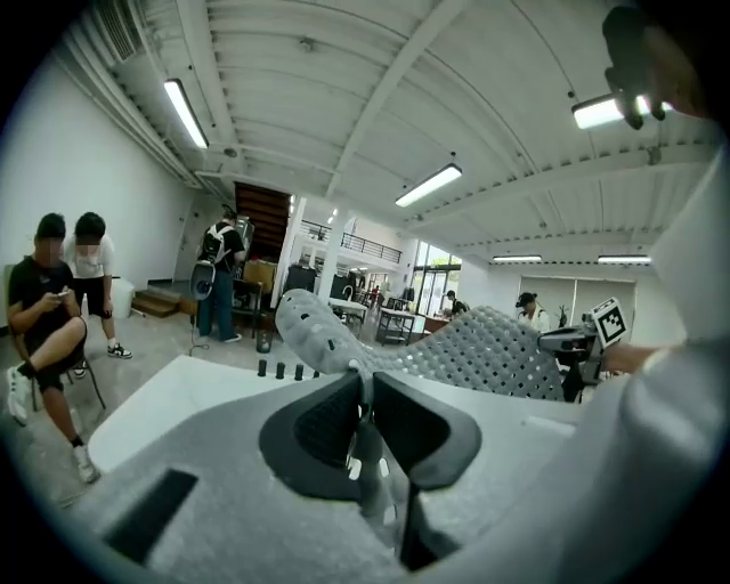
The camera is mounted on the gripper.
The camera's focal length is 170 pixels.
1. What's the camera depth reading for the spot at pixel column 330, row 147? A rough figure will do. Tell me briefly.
It's roughly 1.9 m from the lens.
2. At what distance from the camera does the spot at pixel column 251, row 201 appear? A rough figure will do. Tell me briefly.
3.1 m from the camera.
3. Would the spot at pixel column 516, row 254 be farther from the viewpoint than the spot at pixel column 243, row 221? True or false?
True
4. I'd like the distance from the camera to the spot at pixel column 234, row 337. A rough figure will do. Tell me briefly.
Around 2.1 m.
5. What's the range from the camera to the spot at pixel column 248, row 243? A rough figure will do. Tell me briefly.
The camera is 3.0 m from the spot at pixel column 248, row 243.
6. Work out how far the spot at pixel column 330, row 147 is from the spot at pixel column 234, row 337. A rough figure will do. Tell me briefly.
Around 2.9 m.
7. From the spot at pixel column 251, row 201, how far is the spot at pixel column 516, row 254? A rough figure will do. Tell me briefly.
Looks like 6.4 m.
